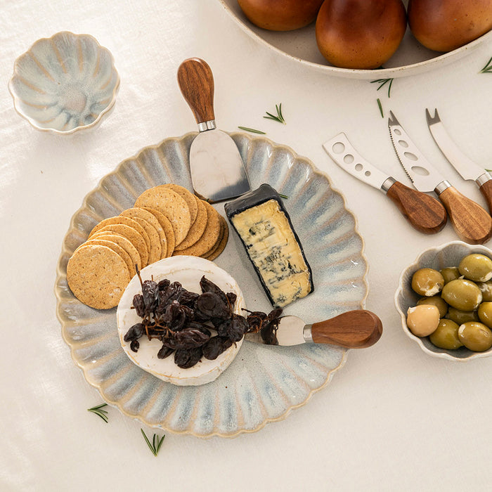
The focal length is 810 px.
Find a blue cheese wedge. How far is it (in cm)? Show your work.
Position in the image: (271, 244)
Opposite edges: (247, 192), (295, 299)
Span in pixels = √((295 - 247)² + (299 - 192)²) = 117 px
Physical span ≈ 9.8 cm
Depth = focal length · physical span / span in pixels = 810 · 9.8 / 117 = 67.8 cm
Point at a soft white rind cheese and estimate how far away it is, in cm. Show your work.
Position in the image: (151, 347)
Opposite edges: (171, 382), (183, 256)
Span in pixels = √((183 - 171)² + (382 - 256)²) = 127 px
Physical span ≈ 10.4 cm
Depth = focal length · physical span / span in pixels = 810 · 10.4 / 127 = 66.3 cm
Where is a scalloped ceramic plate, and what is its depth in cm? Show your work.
Position in the image: (255, 363)
Opposite edges: (120, 409), (329, 181)
Span in pixels = √((329 - 120)² + (409 - 181)²) = 309 px
Physical span ≈ 26.0 cm
Depth = focal length · physical span / span in pixels = 810 · 26.0 / 309 = 68.2 cm
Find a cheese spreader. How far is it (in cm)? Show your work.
Position in the image: (210, 140)
Opposite edges: (189, 58), (225, 199)
Span in pixels = √((225 - 189)² + (199 - 58)²) = 146 px
Physical span ≈ 12.7 cm
Depth = focal length · physical span / span in pixels = 810 · 12.7 / 146 = 70.5 cm
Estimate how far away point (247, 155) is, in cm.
71.8
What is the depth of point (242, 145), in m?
0.72
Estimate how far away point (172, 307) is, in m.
0.63
